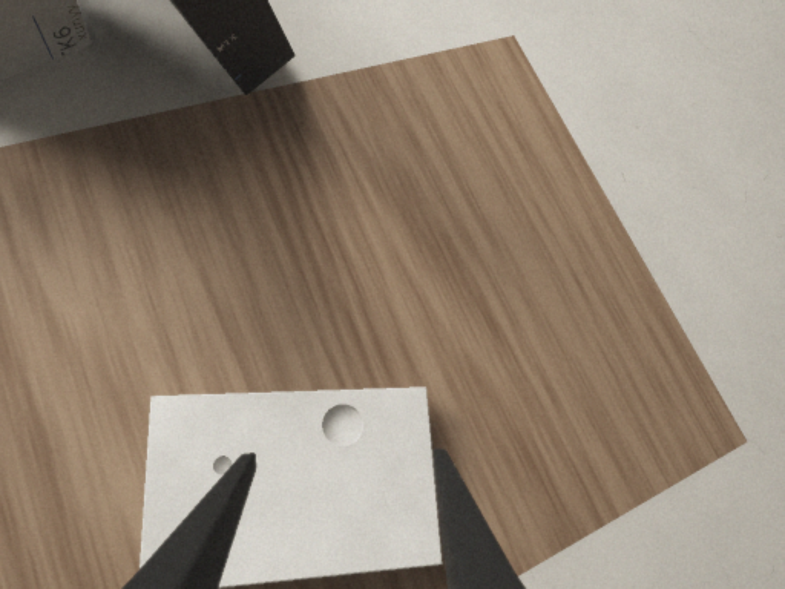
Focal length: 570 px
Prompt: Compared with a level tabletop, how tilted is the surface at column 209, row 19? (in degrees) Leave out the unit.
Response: 90

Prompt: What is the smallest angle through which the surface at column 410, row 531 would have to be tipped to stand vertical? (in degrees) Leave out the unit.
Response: 90

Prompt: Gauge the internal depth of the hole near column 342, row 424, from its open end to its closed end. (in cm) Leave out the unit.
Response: 0.4

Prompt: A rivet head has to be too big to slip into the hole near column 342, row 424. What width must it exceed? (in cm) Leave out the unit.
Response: 1.6

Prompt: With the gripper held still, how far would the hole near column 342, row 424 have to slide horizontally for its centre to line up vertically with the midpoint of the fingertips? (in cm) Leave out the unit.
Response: 2.4

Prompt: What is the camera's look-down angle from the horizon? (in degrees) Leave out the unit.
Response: 67

